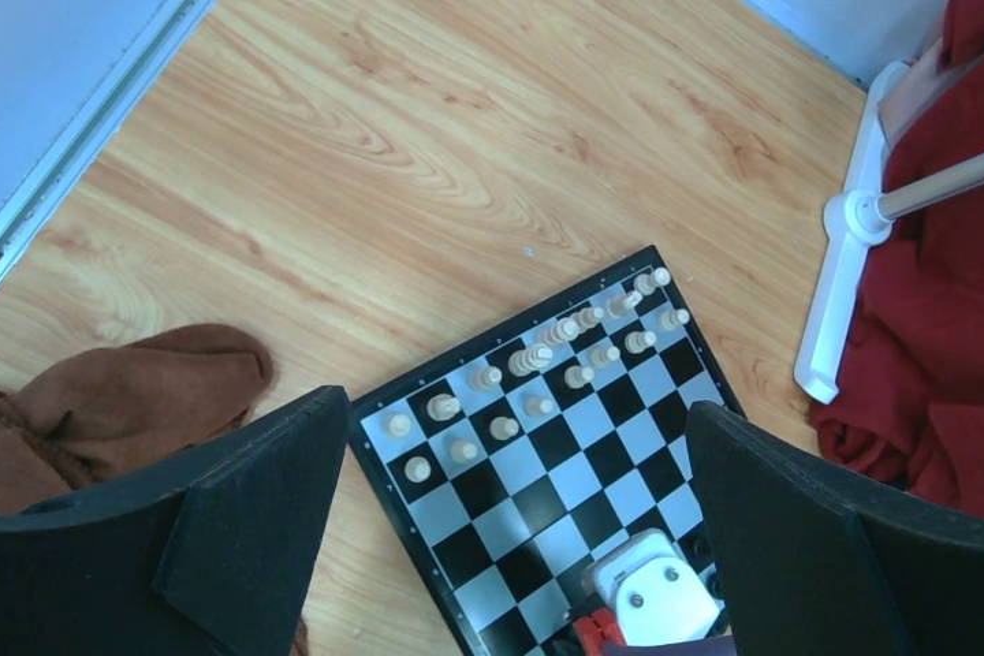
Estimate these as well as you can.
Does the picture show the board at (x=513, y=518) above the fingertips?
no
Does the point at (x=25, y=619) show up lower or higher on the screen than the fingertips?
lower
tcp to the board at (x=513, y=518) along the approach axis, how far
approximately 3.2 in
